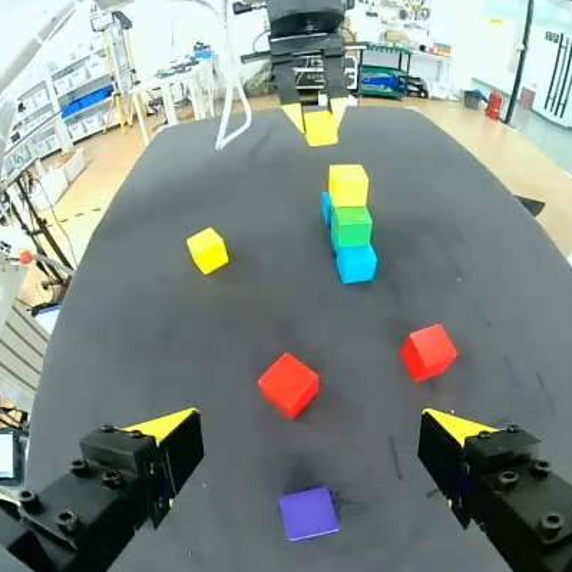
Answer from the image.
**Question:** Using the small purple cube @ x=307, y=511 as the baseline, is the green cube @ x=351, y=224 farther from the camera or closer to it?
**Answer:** farther

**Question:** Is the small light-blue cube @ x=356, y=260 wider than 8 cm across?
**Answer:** no

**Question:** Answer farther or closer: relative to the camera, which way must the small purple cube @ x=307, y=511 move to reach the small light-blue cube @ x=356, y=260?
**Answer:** farther

